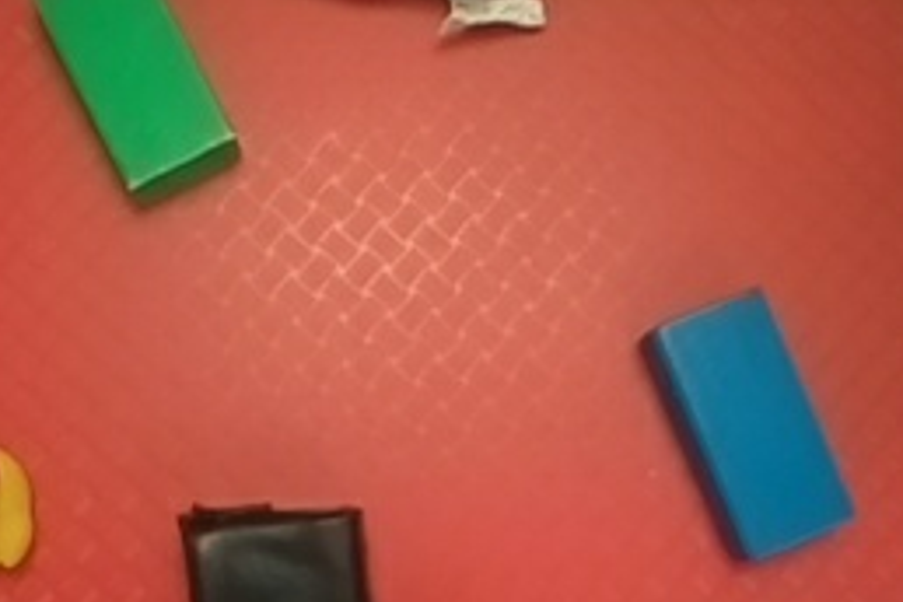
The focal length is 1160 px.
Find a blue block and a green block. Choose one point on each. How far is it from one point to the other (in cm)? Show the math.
Blue block: at (743, 418), depth ≈ 29.1 cm
Green block: at (134, 68), depth ≈ 29.4 cm
Gap across the image ≈ 17.9 cm
Depth gap = 29.4 − 29.1 = 0.3 cm
Total distance = √(gap across the image² + depth gap²) = √(17.9² + 0.3²) = 17.9 cm
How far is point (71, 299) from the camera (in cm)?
29.9
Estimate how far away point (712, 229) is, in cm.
30.3
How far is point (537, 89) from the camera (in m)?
0.305
